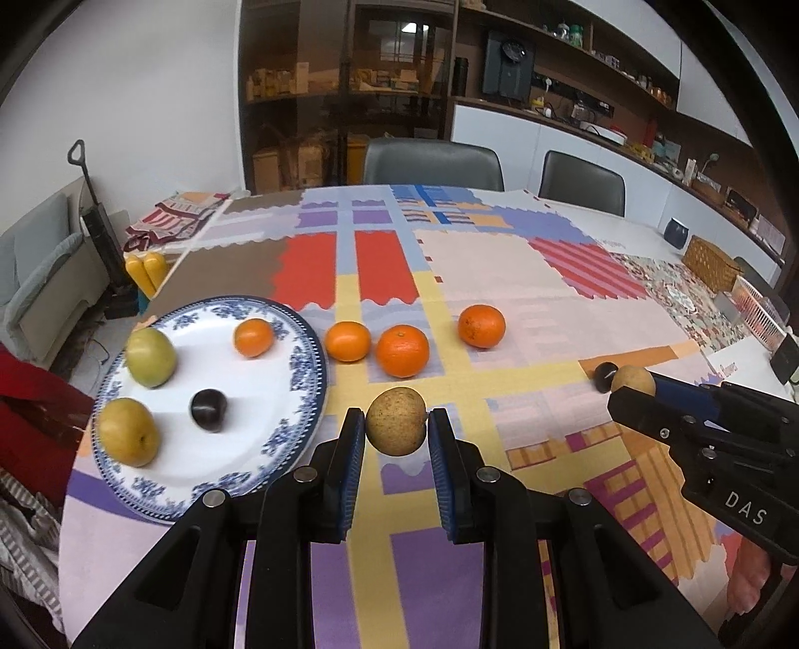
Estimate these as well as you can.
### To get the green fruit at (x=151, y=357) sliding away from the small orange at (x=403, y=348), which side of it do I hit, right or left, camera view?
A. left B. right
B.

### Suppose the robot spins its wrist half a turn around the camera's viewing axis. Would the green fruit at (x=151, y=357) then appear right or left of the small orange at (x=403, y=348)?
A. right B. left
A.

